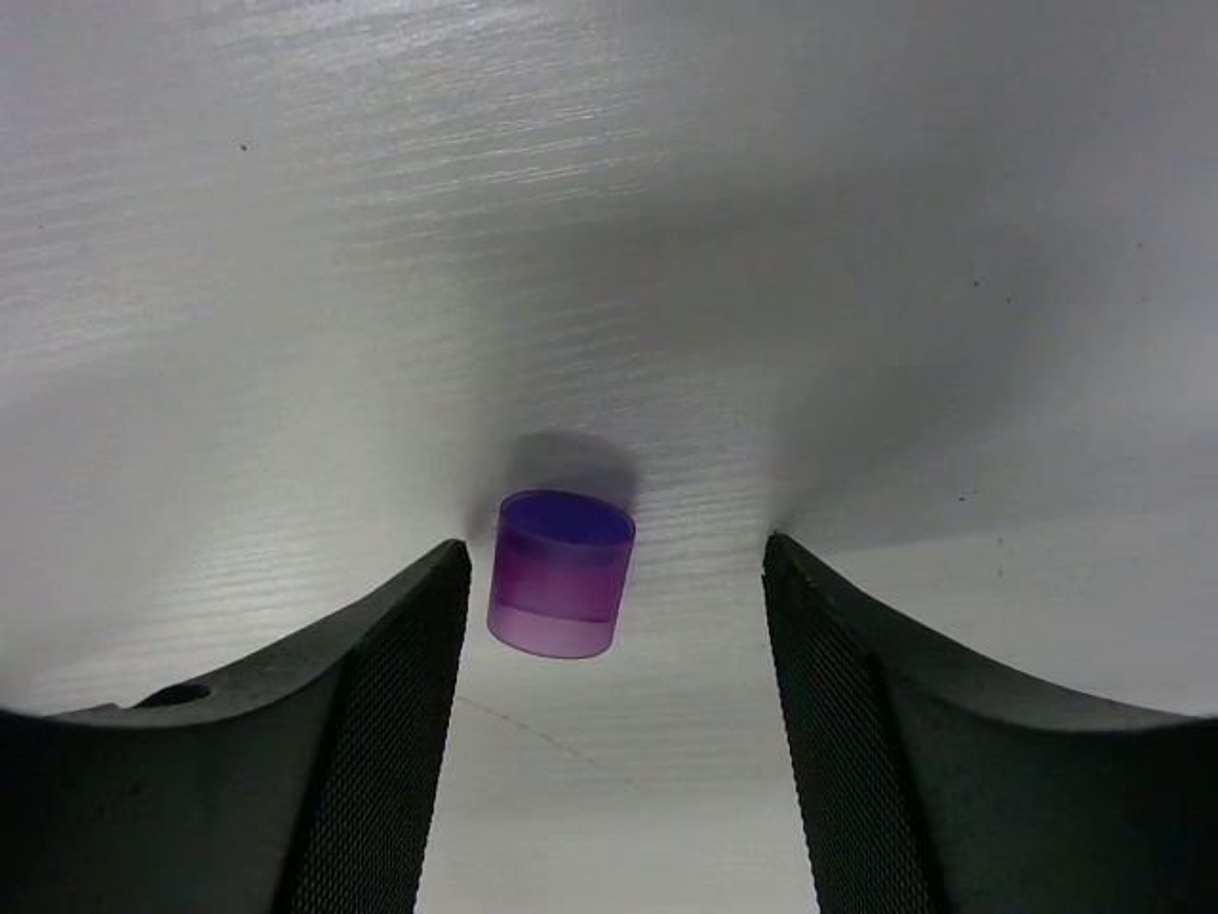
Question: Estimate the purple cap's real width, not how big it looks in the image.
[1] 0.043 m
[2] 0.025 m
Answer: 2

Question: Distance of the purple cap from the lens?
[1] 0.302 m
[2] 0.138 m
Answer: 2

